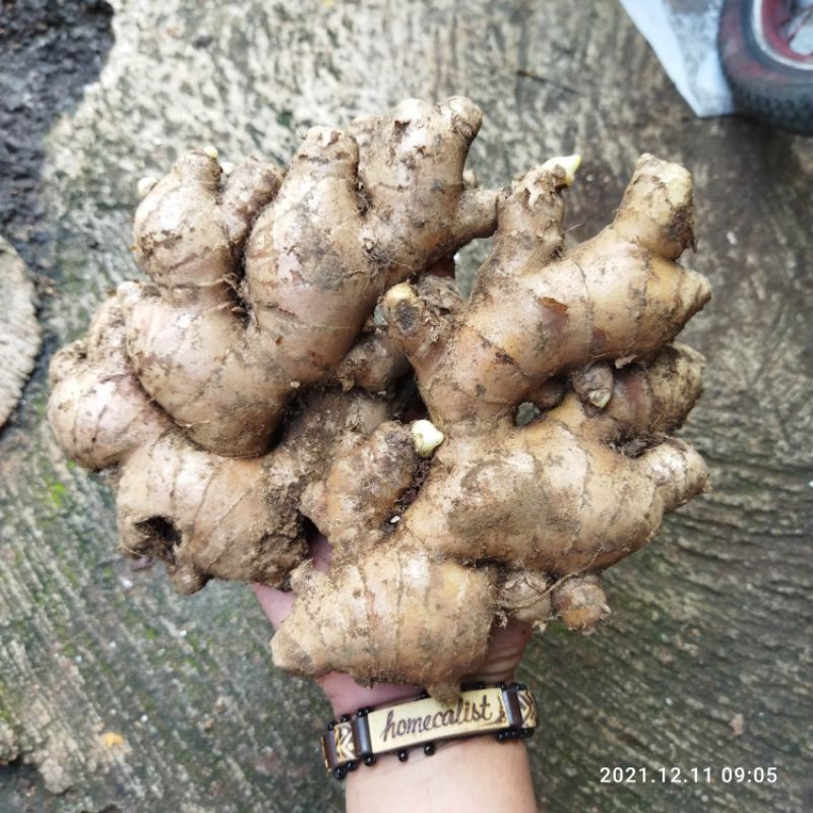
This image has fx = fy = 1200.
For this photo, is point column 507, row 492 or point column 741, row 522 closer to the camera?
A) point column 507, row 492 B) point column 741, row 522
A

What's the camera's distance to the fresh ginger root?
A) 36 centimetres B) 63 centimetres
A

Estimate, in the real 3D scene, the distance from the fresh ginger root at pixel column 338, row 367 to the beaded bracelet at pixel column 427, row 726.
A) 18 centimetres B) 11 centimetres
B

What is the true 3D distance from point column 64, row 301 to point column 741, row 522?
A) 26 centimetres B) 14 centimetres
A

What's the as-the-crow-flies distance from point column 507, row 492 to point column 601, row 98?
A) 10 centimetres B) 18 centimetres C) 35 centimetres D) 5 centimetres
B

